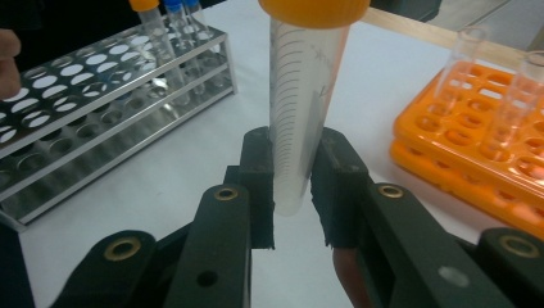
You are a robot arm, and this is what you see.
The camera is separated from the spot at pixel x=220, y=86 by 12.5 in.
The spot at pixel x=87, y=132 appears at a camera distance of 9.5 in.
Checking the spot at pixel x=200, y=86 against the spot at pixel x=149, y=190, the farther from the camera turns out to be the spot at pixel x=200, y=86.
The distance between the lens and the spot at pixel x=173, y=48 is 10.5 in.
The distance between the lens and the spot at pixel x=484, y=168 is 7.2 in.
